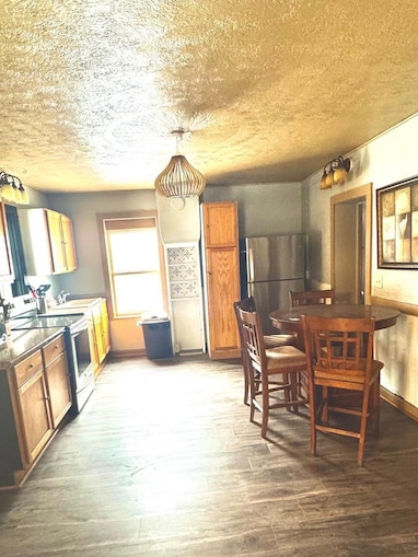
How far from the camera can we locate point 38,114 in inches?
93.4

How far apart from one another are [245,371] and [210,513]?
4.81 feet

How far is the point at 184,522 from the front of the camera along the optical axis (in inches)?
71.9

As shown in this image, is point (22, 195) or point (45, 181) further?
point (45, 181)

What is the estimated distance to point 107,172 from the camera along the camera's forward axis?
13.3 feet

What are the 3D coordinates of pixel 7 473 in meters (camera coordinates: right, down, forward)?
(-1.39, 1.35, 2.23)

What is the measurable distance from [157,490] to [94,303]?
3.06 meters

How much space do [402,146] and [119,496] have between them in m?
3.40

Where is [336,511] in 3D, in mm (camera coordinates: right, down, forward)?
(725, 1337, 1854)

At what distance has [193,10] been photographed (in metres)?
1.49

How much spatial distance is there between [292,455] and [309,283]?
123 inches

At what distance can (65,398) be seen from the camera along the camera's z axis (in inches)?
126

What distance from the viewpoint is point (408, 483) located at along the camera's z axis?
207cm

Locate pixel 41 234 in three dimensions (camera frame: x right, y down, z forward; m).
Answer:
(-1.93, -0.46, 4.10)

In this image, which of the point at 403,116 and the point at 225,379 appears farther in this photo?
the point at 225,379

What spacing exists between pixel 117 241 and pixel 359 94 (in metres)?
3.86

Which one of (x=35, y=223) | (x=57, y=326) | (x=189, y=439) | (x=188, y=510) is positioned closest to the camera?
(x=188, y=510)

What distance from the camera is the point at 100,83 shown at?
201 cm

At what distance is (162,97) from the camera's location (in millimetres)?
2265

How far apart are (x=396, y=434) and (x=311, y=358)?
0.98 meters

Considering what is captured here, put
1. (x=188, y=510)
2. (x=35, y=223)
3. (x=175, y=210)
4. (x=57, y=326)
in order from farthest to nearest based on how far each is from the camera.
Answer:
(x=175, y=210), (x=35, y=223), (x=57, y=326), (x=188, y=510)

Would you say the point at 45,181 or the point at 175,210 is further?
the point at 175,210

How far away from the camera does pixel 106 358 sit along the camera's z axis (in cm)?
518
